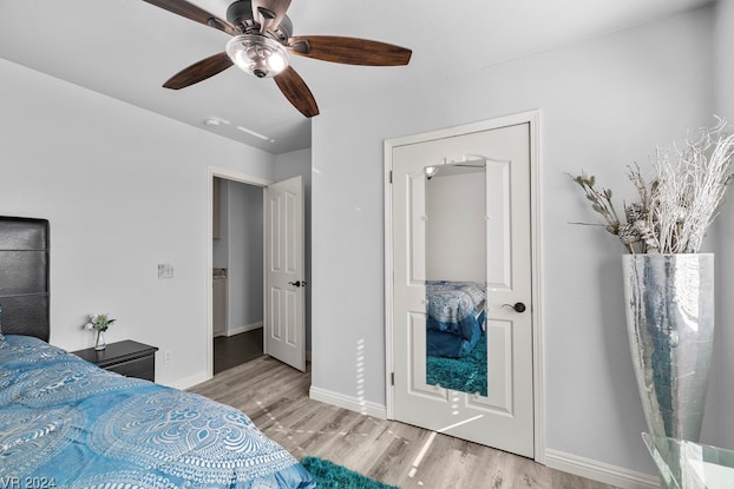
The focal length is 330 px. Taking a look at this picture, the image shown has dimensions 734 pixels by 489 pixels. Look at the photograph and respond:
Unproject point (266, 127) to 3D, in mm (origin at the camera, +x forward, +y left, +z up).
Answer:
(3299, 998, 1154)

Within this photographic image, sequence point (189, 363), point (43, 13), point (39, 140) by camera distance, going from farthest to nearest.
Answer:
point (189, 363) > point (39, 140) > point (43, 13)

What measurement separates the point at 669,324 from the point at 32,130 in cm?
388

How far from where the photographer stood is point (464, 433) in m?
2.28

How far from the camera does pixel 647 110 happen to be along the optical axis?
179cm

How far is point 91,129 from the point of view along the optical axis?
255 cm

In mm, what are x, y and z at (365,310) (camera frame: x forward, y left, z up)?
(2695, 15, -535)

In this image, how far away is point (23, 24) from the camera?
1.81 m

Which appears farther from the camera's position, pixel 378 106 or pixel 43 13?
pixel 378 106

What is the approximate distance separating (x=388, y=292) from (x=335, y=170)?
113 cm

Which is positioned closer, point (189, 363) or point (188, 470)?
point (188, 470)

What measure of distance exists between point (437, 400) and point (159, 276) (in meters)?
2.57

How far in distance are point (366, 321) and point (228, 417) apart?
1.68 metres

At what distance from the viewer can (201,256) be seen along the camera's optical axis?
3326 mm

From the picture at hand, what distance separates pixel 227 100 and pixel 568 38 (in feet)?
7.96

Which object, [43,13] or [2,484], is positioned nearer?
[2,484]

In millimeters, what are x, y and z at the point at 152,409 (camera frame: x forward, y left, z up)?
(1060, 683, -527)

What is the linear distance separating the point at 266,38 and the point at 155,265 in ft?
7.79

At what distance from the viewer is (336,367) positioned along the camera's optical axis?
2.82 m

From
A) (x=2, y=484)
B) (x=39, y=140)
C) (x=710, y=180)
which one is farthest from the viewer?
(x=39, y=140)

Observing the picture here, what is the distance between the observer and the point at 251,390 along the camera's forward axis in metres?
3.06

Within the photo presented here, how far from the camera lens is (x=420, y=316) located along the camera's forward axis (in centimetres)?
247

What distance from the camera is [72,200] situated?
2435 millimetres
